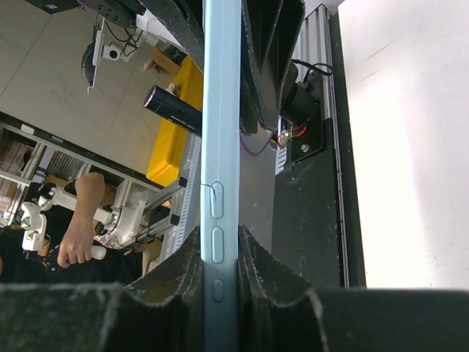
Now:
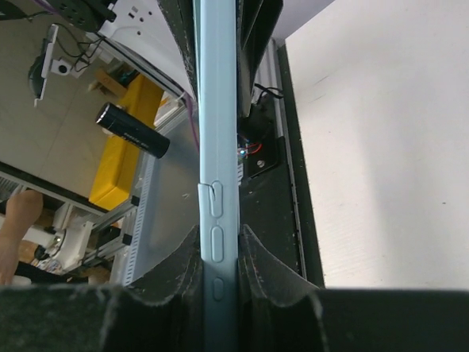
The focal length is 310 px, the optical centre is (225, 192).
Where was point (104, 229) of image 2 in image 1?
[155, 207]
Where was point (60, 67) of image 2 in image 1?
[111, 53]
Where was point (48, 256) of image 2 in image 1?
[106, 231]
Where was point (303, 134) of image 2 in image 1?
[352, 116]
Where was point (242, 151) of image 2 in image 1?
[286, 134]
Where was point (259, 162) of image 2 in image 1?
[303, 146]
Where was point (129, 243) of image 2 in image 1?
[177, 223]
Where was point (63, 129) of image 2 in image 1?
[121, 109]
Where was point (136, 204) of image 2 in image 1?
[184, 185]
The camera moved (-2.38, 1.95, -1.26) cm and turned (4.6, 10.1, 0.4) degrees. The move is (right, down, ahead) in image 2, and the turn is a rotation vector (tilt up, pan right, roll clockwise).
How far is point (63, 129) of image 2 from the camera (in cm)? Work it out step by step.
In image 1: (121, 109)
Lens distortion: small
With the camera's turn undone = (121, 109) rotated by (-4.6, -10.1, -0.4) degrees = (58, 131)
Shift in x = 58 − 63 = -5 px, too small to triangulate
Depth ≈ 265.3 cm
